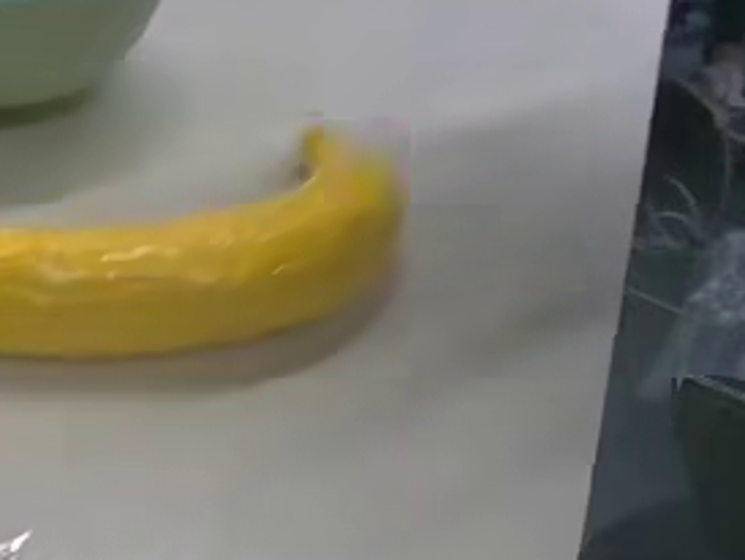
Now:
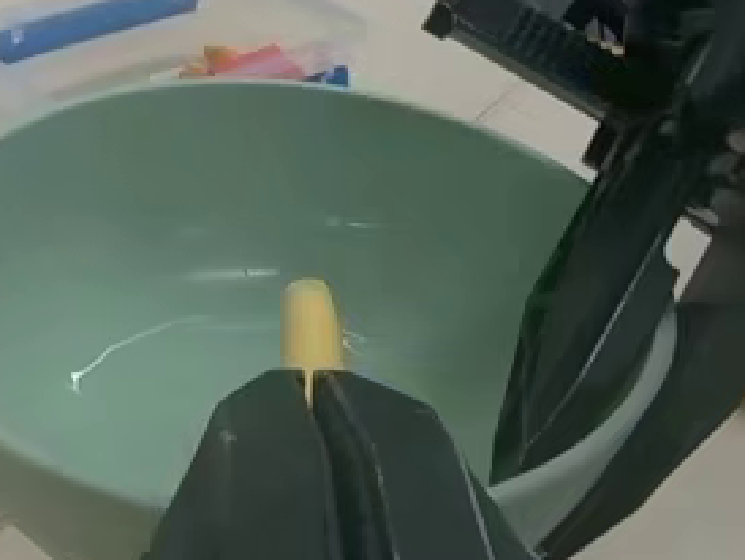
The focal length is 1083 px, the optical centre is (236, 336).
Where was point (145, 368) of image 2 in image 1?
out of view
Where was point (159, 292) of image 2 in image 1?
out of view
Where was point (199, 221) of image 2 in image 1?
out of view
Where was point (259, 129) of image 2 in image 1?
out of view
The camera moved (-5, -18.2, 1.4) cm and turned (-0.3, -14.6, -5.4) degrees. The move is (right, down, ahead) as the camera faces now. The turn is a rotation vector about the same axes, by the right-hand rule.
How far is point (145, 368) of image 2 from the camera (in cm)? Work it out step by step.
Match in image 1: out of view, so can't triangulate
Depth ≈ 21.0 cm
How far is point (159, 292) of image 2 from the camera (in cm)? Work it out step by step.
Match in image 1: out of view, so can't triangulate
Depth ≈ 21.7 cm
